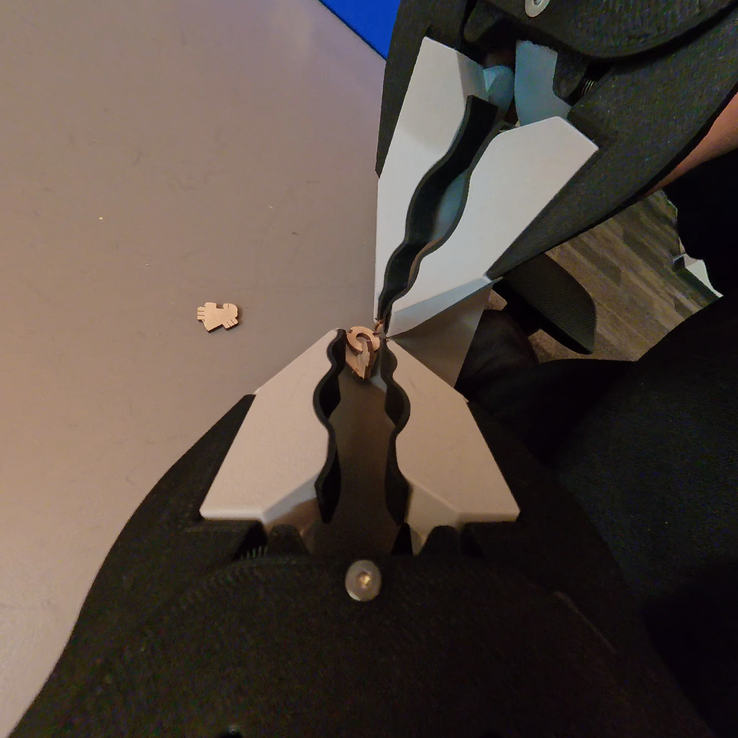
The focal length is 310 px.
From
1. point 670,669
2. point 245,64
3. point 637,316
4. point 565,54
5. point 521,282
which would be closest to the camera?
point 565,54

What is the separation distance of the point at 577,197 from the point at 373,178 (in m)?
0.18

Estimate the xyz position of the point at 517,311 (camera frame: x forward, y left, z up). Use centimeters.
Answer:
(36.0, -17.3, 6.7)

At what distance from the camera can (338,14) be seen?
281mm

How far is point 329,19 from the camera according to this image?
277 millimetres

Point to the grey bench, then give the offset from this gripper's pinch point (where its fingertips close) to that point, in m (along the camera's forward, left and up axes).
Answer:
(160, 160), offset (0.008, 0.109, 0.094)

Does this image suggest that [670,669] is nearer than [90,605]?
No

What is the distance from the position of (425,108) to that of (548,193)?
5.0 cm

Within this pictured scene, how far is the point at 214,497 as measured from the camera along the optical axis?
0.07m

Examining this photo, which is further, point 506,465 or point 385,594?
point 506,465

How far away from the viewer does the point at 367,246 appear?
0.20m

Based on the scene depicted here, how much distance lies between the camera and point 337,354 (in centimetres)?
11.6

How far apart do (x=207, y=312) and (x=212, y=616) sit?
0.12 meters

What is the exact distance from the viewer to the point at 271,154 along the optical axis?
19.3 centimetres

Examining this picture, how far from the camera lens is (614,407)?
14.9 cm

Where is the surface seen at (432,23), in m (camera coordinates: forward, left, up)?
(0.090, -0.018, 0.100)

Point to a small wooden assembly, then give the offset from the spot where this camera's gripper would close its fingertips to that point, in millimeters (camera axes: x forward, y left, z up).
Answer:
(361, 351), offset (2, 4, -6)

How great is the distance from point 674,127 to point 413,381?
0.08 metres

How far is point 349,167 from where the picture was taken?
0.22 m
